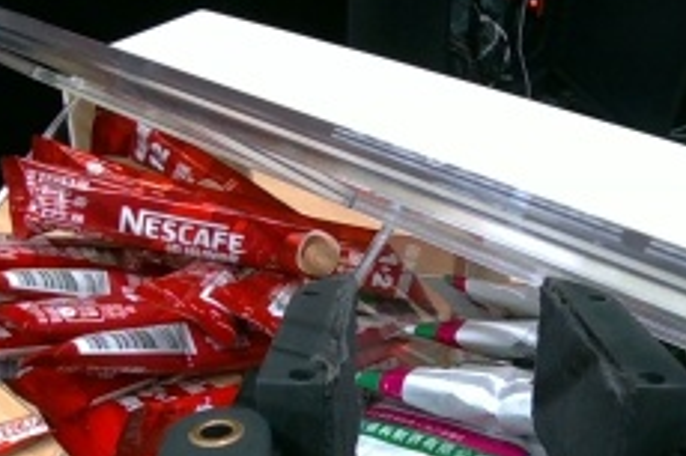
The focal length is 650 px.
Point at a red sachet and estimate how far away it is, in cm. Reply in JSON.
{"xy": [192, 228], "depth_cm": 20.6}
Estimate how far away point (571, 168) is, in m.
0.171
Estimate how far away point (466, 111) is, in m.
0.194
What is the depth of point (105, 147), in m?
0.227
